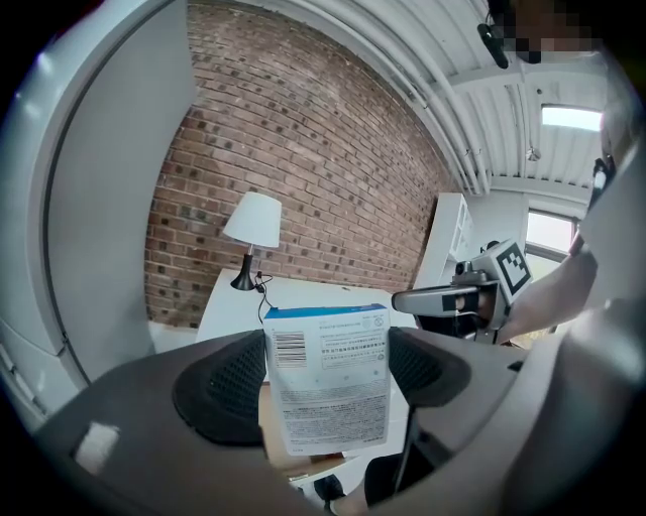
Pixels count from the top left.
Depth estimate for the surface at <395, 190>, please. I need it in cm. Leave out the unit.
116.0
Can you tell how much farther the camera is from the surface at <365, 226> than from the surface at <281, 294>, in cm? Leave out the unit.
45.1
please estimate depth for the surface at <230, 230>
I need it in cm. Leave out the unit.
46.3
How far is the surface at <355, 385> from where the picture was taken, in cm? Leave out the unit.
8.0
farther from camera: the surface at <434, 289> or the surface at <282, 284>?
surface at <282, 284>
